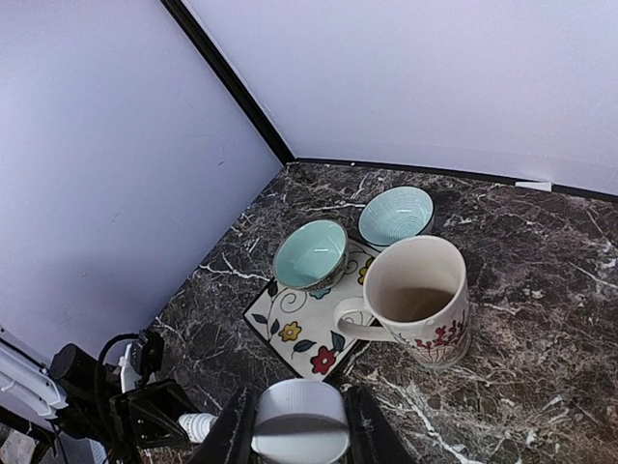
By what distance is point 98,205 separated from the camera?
62.3 centimetres

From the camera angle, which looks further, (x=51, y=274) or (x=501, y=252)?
(x=51, y=274)

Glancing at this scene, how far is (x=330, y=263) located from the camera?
0.480 meters

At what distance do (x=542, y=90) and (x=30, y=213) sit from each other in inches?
35.59

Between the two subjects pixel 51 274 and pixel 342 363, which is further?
pixel 51 274

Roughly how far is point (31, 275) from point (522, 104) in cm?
93.6

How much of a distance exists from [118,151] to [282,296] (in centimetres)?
47.2

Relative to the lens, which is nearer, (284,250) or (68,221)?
(284,250)

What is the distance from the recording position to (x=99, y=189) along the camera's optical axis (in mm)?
619

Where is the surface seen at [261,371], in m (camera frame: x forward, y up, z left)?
(0.458, -0.204, 0.057)

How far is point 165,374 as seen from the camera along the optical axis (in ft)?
1.826

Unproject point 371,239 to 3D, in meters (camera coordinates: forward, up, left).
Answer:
(0.454, -0.009, -0.099)

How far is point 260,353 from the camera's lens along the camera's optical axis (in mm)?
482

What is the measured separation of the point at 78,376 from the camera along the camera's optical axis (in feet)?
1.077

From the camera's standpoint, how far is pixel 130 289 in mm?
699

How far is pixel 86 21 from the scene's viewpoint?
50.8cm

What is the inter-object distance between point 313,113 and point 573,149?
512mm
